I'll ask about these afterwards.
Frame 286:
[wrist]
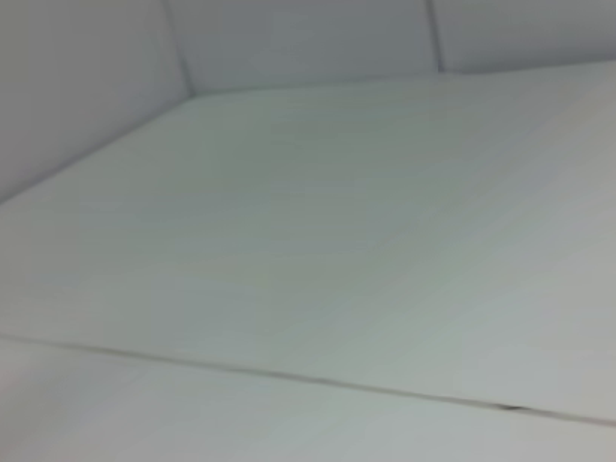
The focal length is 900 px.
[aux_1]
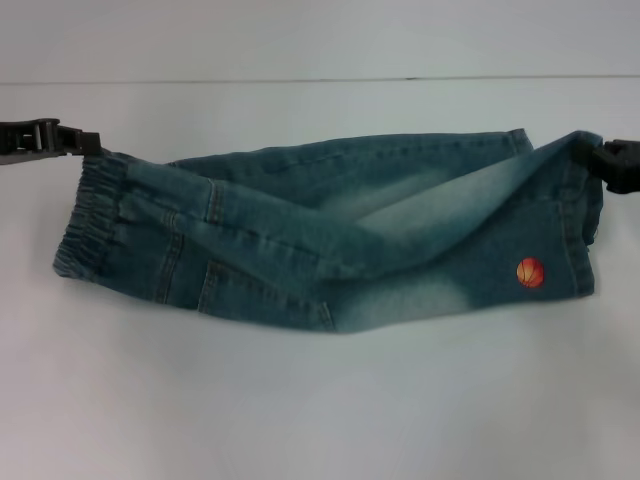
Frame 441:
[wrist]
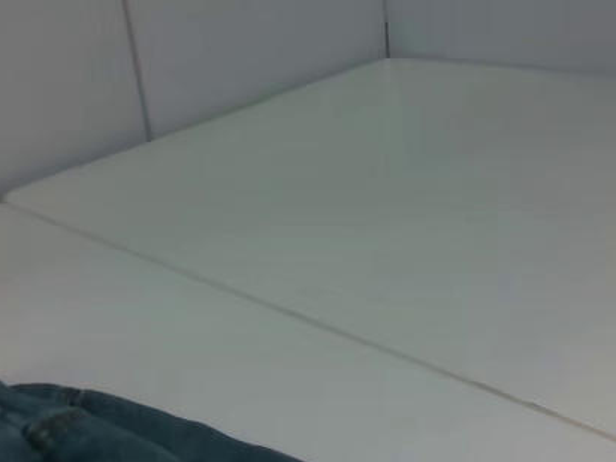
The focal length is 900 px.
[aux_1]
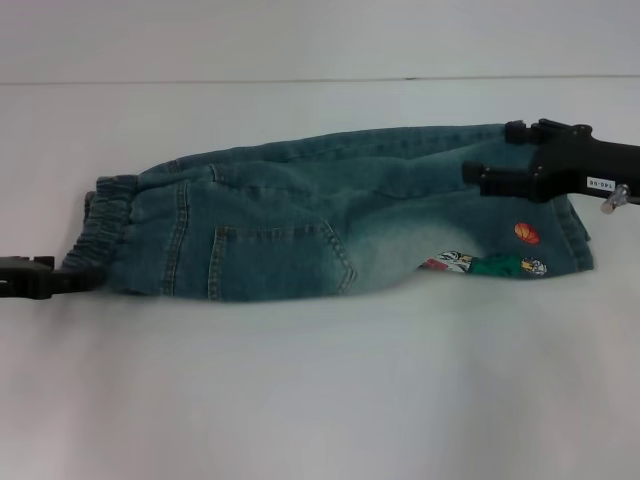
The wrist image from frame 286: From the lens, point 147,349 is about 24in away.
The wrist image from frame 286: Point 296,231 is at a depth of 29in.
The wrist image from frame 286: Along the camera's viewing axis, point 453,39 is 39in out.
